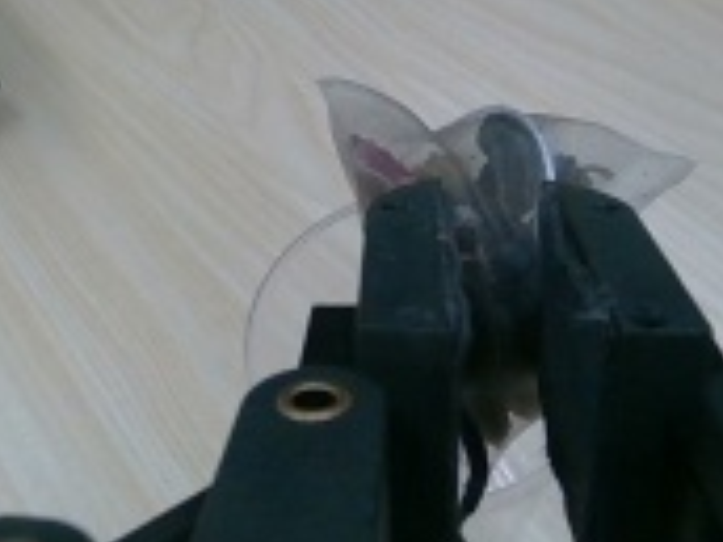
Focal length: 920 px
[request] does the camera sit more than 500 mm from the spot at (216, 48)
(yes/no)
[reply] No.
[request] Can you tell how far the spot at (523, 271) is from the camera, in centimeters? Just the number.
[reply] 10.3
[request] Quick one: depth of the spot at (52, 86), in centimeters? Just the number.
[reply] 36.0
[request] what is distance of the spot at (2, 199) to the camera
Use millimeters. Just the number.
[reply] 327
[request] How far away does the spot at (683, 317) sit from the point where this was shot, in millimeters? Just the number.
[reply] 77
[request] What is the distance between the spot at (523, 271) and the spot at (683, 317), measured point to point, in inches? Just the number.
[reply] 1.1
